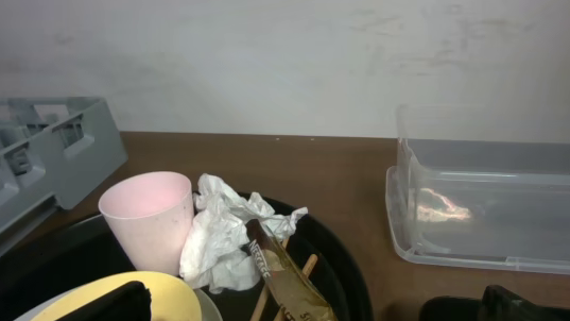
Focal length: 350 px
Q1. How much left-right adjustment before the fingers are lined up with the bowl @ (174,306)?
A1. 10.4 cm to the left.

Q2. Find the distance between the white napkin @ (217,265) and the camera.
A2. 31.4 cm.

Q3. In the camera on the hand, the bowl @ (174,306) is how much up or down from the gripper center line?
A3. 12.5 cm down.

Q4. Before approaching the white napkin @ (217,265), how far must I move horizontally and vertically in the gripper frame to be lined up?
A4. 8.8 cm to the left; 13.5 cm down.

